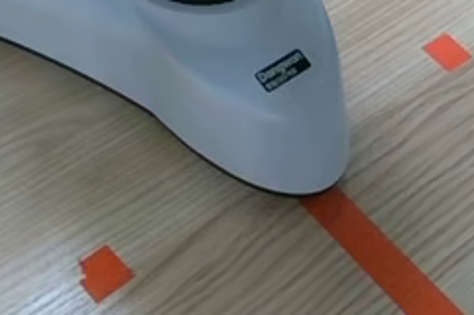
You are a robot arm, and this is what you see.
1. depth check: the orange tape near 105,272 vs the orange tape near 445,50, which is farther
The orange tape near 445,50.
